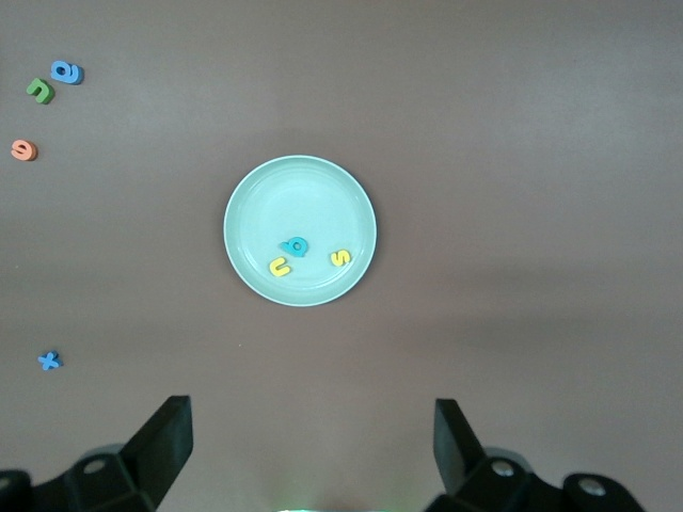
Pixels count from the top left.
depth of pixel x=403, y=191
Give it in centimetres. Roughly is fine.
roughly 55 centimetres
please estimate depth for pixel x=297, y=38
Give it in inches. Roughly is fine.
roughly 20 inches
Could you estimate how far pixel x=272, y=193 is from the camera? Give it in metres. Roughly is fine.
roughly 0.55 metres
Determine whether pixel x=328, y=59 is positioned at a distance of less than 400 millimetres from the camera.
no
